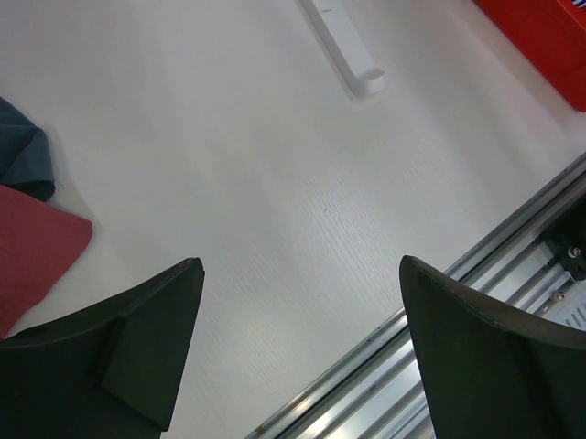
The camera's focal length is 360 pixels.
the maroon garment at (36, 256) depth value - 26.7 cm.
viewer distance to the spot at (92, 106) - 32.1 cm.
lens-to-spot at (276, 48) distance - 36.7 cm.
